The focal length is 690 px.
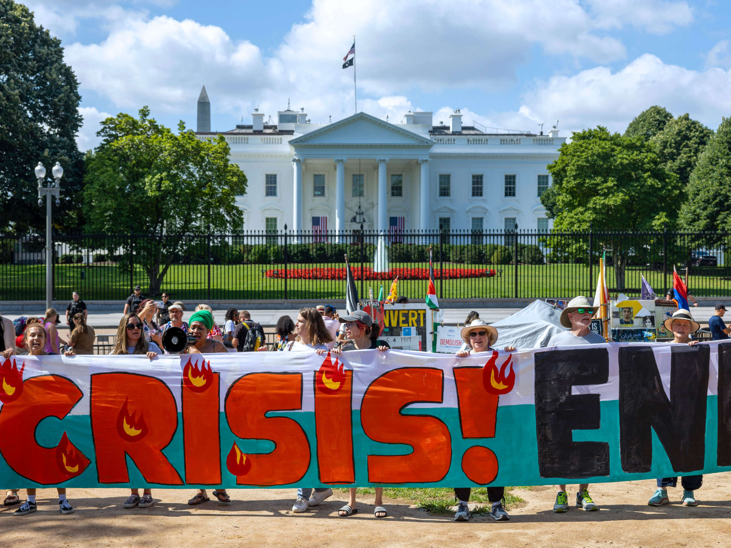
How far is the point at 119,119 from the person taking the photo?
93.6 ft

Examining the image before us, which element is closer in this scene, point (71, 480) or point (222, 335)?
point (71, 480)

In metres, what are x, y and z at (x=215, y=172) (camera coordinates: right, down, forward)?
(-6.23, -4.21, 28.66)

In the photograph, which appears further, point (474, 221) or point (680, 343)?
point (474, 221)

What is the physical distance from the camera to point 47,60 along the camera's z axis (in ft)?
115

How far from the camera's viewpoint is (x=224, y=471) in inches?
234

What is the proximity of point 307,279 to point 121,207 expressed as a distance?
25.5ft

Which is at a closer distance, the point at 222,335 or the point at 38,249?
the point at 222,335

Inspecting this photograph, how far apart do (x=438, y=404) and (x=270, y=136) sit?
2189 inches

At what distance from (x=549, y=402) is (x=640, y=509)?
1202mm

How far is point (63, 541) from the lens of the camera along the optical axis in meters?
5.21

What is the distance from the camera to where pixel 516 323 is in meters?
12.0

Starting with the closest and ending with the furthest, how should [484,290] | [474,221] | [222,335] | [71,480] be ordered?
[71,480], [222,335], [484,290], [474,221]

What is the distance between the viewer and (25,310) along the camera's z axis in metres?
23.7

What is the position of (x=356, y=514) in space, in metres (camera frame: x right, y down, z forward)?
(-0.08, 2.04, 5.84)

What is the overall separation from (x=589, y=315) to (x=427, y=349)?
5.35m

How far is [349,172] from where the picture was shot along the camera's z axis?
58.8 m

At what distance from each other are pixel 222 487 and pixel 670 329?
14.1 ft

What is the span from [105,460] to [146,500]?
19.6 inches

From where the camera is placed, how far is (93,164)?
2832 cm

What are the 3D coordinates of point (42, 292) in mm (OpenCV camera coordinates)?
(-12135, 699, 26125)

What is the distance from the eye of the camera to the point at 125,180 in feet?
90.5

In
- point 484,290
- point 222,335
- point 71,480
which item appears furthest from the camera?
point 484,290
